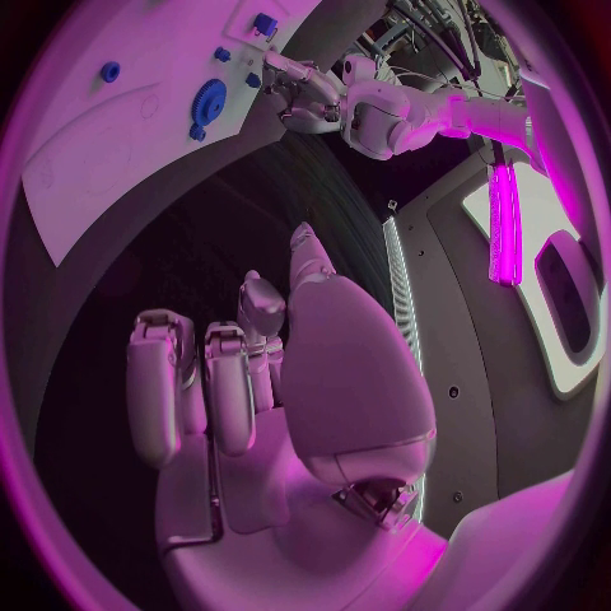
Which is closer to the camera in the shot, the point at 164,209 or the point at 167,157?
the point at 167,157

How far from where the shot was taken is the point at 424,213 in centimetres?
204.5

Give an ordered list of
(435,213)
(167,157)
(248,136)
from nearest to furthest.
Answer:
(167,157)
(248,136)
(435,213)

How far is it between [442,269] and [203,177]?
215.3 centimetres

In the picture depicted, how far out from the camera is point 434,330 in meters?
1.348

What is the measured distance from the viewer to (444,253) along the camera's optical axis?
153.8 cm

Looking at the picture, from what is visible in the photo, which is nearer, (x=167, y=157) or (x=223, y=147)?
(x=167, y=157)

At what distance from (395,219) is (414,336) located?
187.6cm

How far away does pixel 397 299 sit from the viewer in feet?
6.121

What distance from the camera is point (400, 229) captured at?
7.766 feet

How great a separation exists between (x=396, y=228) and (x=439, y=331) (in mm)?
1687

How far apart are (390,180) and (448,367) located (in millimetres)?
2418

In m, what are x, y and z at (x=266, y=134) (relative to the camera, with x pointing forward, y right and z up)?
(0.489, -0.118, 0.483)

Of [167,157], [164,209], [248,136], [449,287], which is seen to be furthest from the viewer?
[449,287]

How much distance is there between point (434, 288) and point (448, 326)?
41.6cm

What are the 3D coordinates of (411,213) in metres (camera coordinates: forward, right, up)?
(2.283, 1.796, 1.183)

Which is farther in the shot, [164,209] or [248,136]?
[248,136]

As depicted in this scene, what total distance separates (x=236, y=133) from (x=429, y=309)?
1.915m

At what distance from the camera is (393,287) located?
6.540 feet

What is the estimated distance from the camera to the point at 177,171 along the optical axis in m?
0.237

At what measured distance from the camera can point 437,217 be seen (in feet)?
5.939

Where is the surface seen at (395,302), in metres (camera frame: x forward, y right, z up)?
(1.875, 1.135, 0.025)

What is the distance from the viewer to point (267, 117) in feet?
1.300
